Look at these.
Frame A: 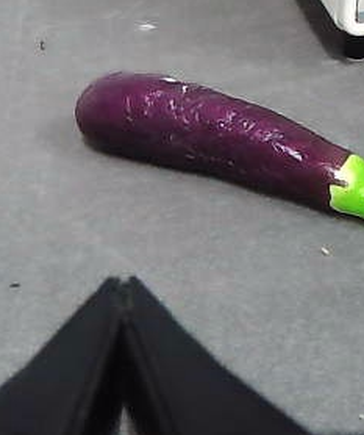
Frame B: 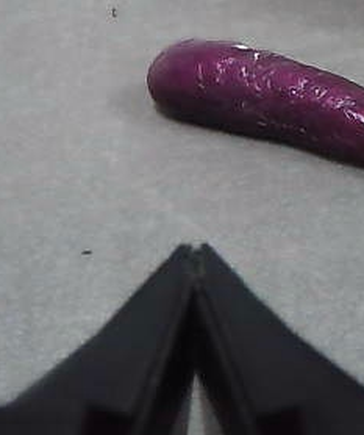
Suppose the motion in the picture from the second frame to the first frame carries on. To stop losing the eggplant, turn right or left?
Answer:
Left.
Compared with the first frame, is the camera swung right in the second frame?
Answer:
No.
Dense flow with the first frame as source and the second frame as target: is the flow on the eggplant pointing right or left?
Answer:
Right.
